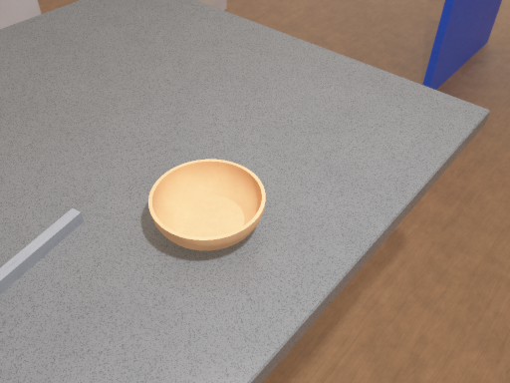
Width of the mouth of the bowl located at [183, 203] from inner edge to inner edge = 123mm
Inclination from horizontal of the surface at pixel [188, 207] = 1°
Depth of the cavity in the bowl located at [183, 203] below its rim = 38mm
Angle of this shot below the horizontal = 43°
